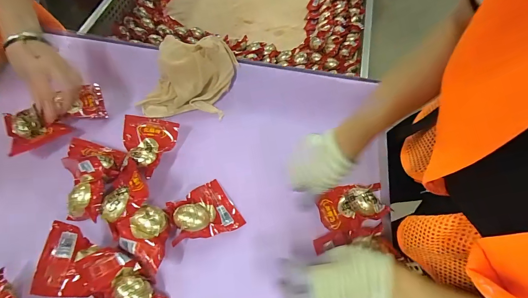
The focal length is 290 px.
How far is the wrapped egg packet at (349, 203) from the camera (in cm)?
48.9
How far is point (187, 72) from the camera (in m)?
0.555
